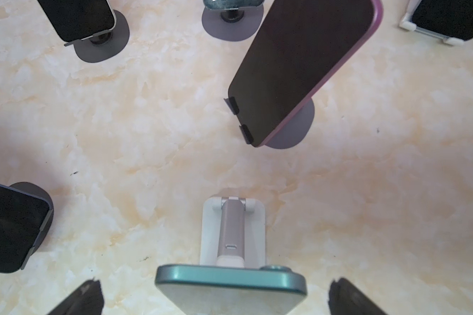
(1) Which vertical adjustment, up or down in the camera picture, aims the jaws straight at the teal phone at (229,294)?
Solution: down
(2) Say how far the tool tip is from the white stand at (232,231).
Solution: 11.2 cm
(3) What's the remaining forward stroke to the teal phone at (229,294)?
Solution: 1.4 cm
